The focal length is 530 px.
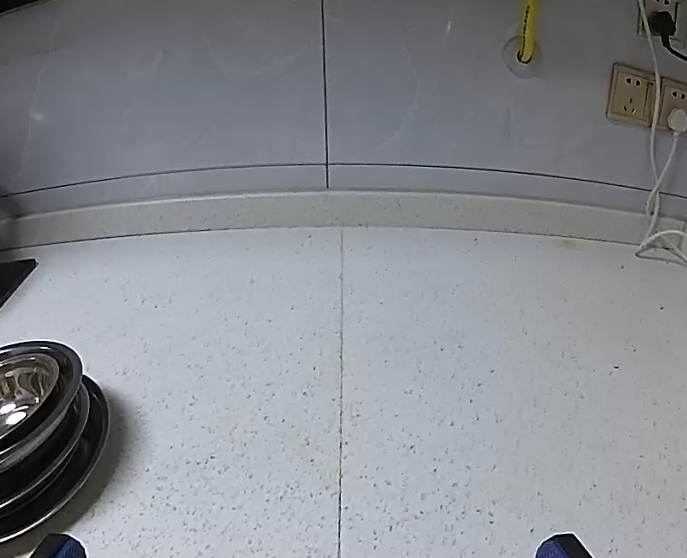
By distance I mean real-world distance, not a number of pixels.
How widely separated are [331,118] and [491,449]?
0.473m

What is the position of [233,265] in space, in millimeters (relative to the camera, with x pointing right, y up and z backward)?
(-133, 19, -640)

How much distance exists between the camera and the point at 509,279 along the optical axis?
0.619 m

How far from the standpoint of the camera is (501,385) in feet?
1.477

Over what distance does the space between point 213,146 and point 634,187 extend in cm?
61.3

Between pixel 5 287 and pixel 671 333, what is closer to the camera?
pixel 671 333

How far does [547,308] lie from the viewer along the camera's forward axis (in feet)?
1.858

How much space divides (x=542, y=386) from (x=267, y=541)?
279mm

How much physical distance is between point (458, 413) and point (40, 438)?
317 millimetres

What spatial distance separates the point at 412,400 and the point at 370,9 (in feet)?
1.573

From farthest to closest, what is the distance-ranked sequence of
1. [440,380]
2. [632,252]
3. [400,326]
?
[632,252] → [400,326] → [440,380]

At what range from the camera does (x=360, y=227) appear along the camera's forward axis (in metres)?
0.738

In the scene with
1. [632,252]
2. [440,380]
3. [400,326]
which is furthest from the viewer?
[632,252]

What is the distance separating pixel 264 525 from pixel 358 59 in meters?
0.557

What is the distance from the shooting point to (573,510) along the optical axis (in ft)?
1.080

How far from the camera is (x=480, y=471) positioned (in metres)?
0.363

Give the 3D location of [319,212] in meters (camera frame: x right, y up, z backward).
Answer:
(-0.032, 0.092, -0.729)

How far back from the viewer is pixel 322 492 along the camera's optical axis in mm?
346

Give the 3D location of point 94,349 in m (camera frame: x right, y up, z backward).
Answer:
(-0.250, -0.064, -0.491)

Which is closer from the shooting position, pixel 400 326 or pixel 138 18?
pixel 400 326

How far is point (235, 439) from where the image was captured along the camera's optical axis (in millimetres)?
390

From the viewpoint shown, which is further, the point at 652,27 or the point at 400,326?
the point at 652,27

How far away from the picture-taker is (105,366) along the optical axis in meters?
0.467
